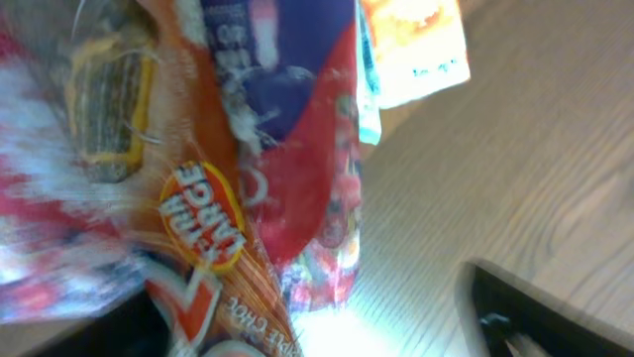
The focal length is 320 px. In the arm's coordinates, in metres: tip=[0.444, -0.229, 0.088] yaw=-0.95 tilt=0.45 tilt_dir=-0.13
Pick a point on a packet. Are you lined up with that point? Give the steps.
Packet: at (161, 159)
Where the gripper would land: (309, 289)
Offset right in the image: about -0.040 m
Offset up in the image: about 0.041 m
Image right, in the arm's axes = (cos(yaw), sin(yaw)) = (cos(-0.95), sin(-0.95)) = (0.582, -0.813)
Image up, in the arm's axes = (-sin(yaw), cos(yaw)) = (0.813, 0.582)
Move = offset right * image right + offset up * image up = -0.040 * (0.582, -0.813) + 0.041 * (0.813, 0.582) = (0.010, 0.056) m
Goal = tip + move = (0.444, -0.229) + (0.010, 0.056) = (0.454, -0.173) m
Length of the move = sqrt(0.010^2 + 0.056^2) = 0.057 m
Lined up (within 0.02 m)? 0.057 >= 0.02, so no
